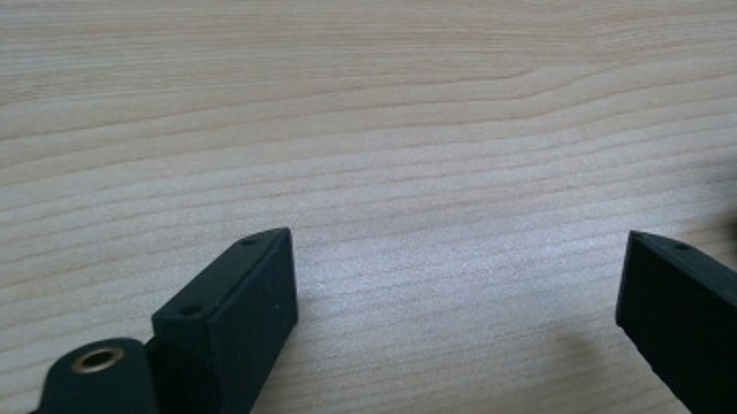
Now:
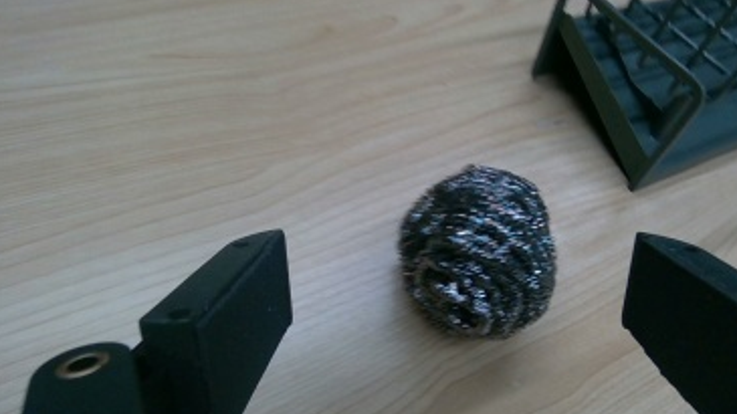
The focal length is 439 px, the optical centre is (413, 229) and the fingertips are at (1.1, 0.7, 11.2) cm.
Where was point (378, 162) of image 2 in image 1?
[674, 89]
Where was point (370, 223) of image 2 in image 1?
[673, 160]
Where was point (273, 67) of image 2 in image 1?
out of view
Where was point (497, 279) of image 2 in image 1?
out of view
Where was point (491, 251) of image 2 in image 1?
out of view
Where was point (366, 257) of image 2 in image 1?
[674, 202]
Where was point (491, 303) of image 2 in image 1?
out of view
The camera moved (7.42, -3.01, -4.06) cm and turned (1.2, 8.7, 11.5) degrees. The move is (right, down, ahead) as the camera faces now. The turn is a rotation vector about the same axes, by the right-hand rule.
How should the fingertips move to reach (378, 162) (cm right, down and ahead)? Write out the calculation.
Match in image 1: (674, 89)
Lens distortion: small
Without the rotation = (674, 89) rotated by (-1.2, -8.7, -11.5) degrees = (561, 69)
Shift in x = 561 - 378 = 183 px
Pixels from centre = 561 - 413 = 148 px
Depth = (focal length * move right - pixels from centre * move ahead) / shift = (439 * 7.42 - 148 * (-4.06)) / 183 = (3257.38 - (-600.88)) / 183 = 3858.26 / 183 = 21.1 cm
Right of the camera = (x - centre x) * depth / focal length = (378 - 413) * 21.1 / 439 = -1.7 cm
Down from the camera = (y - centre y) * depth / focal length = (162 - 229) * 21.1 / 439 = -3.2 cm
From the fingertips = (right, down, depth) - fingertips = (-1.7, -3.2, 21.1) - (1.1, 0.7, 11.2) = (-2.8, -3.9, 9.9) cm
If I closed now, would that point be between the fingertips? no
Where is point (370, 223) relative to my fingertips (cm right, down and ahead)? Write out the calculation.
Match in image 1: (673, 160)
Lens distortion: small
Without the rotation = (673, 160) rotated by (-1.2, -8.7, -11.5) degrees = (573, 134)
Shift in x = 573 - 370 = 203 px
Pixels from centre = 573 - 413 = 160 px
Depth = (focal length * move right - pixels from centre * move ahead) / shift = (439 * 7.42 - 160 * (-4.06)) / 203 = (3257.38 - (-649.6)) / 203 = 3906.98 / 203 = 19.2 cm
Right of the camera = (x - centre x) * depth / focal length = (370 - 413) * 19.2 / 439 = -1.9 cm
Down from the camera = (y - centre y) * depth / focal length = (223 - 229) * 19.2 / 439 = -0.3 cm
From the fingertips = (right, down, depth) - fingertips = (-1.9, -0.3, 19.2) - (1.1, 0.7, 11.2) = (-3.0, -1.0, 8.0) cm
If I closed now, would that point be between the fingertips? no
